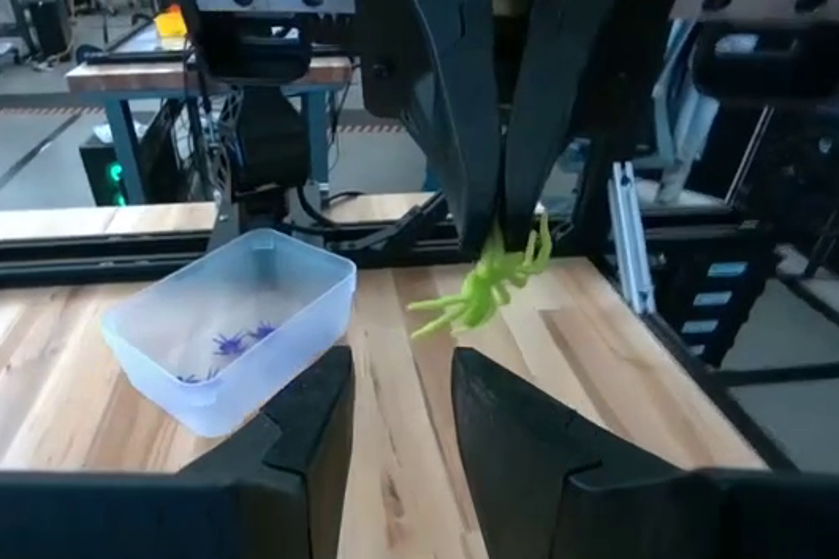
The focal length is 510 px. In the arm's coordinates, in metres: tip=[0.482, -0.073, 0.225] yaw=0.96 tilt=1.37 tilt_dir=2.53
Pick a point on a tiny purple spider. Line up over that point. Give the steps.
Tiny purple spider: at (228, 344)
Going straight down, the gripper lands: below the picture
Error right in the picture ≈ -0.134 m
Error up in the picture ≈ 0.285 m
Picture right, in the arm's axes = (cos(yaw), sin(yaw)) = (cos(0.96), sin(0.96)) = (0.574, 0.819)
Picture up, in the arm's axes = (-sin(yaw), cos(yaw)) = (-0.819, 0.574)
Move = error right × picture right + error up × picture up = -0.134 × (0.574, 0.819) + 0.285 × (-0.819, 0.574) = (-0.310, 0.054) m
Target = tip + move = (0.482, -0.073) + (-0.310, 0.054) = (0.172, -0.019) m
Length of the move = √((-0.310)² + 0.054²) = 0.315 m
Lined up before the move (within 0.02 m)? 0.315 ≥ 0.02, so no
